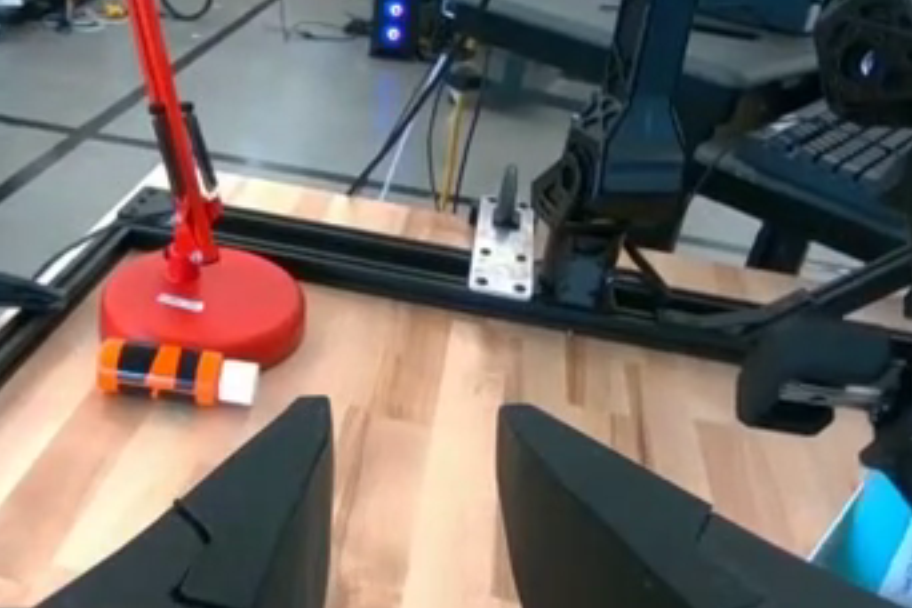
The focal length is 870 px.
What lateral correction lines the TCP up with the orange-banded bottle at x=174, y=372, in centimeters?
11.3 cm left
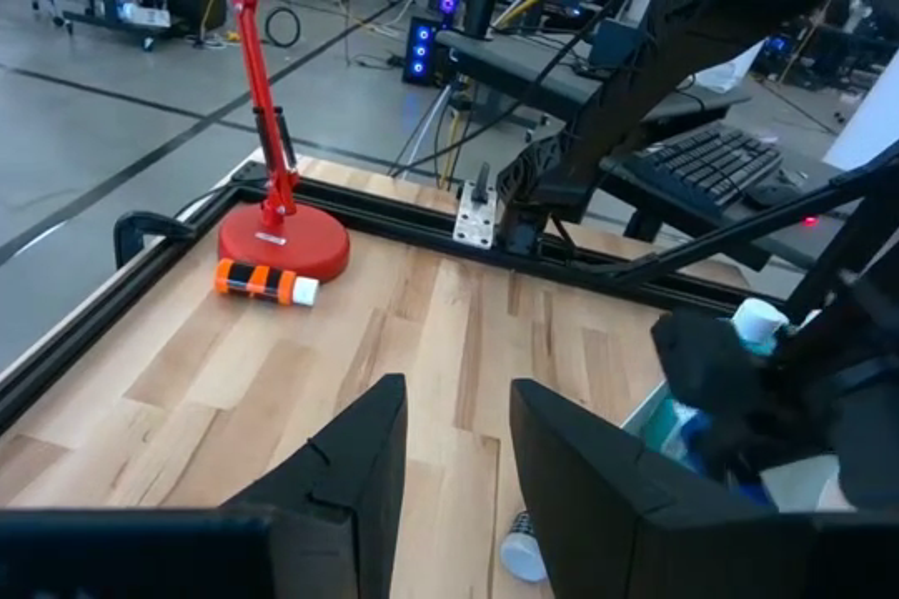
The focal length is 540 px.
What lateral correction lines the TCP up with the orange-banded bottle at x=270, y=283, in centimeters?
15.0 cm left
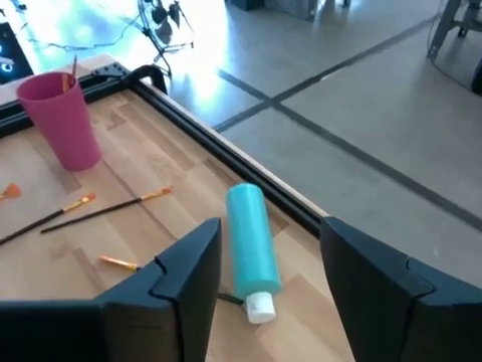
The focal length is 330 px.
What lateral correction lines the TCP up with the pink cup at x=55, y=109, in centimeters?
25.9 cm left
